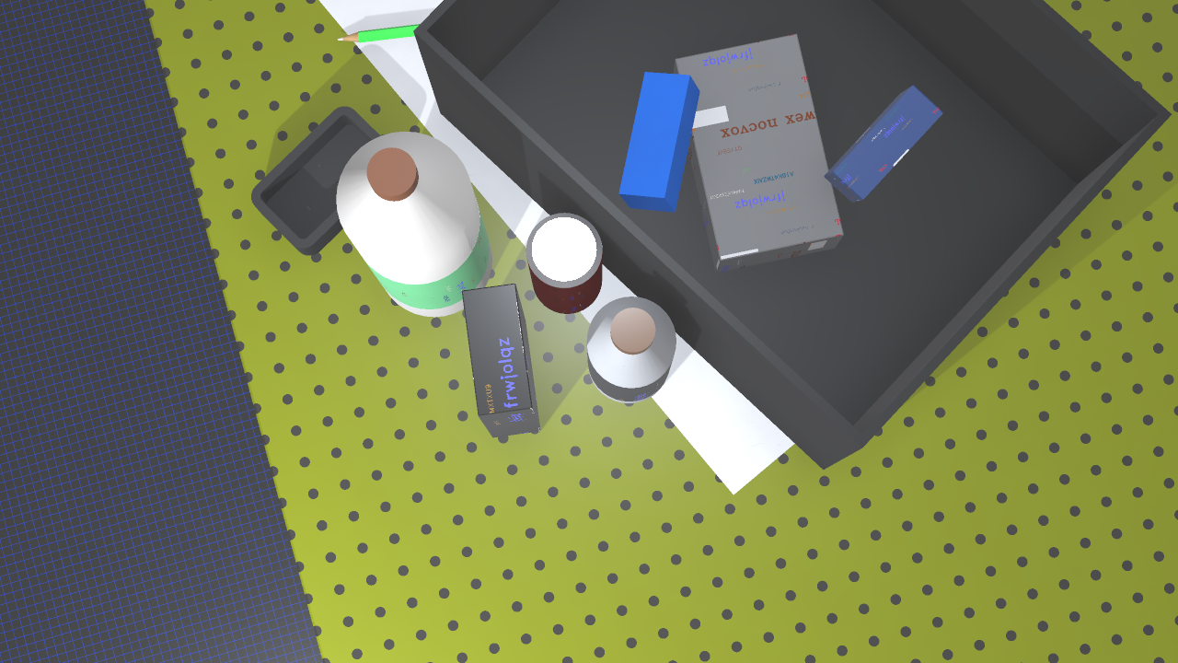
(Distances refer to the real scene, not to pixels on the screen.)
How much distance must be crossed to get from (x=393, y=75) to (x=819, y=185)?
34.1 centimetres

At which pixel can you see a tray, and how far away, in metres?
(312, 181), 1.486 metres

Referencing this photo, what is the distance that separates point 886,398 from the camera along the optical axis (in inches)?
53.12

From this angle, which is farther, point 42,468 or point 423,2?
point 42,468

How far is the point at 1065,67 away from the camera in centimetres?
132.2

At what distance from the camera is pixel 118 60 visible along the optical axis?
7.251ft

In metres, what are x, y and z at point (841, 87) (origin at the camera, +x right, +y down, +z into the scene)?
(0.195, -0.188, 1.493)

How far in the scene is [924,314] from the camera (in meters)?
1.469

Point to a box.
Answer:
(883, 144)

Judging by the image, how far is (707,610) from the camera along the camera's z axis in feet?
4.735

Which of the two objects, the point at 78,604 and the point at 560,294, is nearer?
the point at 560,294

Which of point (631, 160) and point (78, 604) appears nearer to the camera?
point (631, 160)

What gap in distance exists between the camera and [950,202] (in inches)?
58.30

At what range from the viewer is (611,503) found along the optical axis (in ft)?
4.772

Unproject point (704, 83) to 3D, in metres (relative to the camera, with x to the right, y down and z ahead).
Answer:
(0.086, -0.184, 1.435)

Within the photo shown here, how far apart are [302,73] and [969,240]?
1.734 feet

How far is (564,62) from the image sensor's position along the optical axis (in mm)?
1497

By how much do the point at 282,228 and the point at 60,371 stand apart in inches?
31.75

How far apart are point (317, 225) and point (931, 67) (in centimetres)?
48.7
